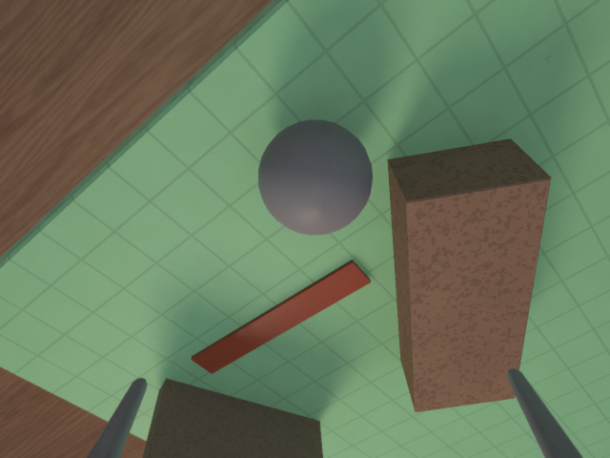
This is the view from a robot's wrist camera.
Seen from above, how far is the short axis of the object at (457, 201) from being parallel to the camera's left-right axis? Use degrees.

5

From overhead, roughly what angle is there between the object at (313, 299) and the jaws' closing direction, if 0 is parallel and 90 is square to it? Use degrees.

34

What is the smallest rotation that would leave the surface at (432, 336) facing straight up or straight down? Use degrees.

0

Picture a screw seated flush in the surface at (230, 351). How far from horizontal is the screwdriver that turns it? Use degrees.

90

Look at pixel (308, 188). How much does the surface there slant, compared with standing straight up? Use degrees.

67

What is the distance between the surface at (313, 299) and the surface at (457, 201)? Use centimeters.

13

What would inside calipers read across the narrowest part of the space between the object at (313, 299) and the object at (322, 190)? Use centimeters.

5

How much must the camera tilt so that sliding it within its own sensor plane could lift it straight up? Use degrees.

55

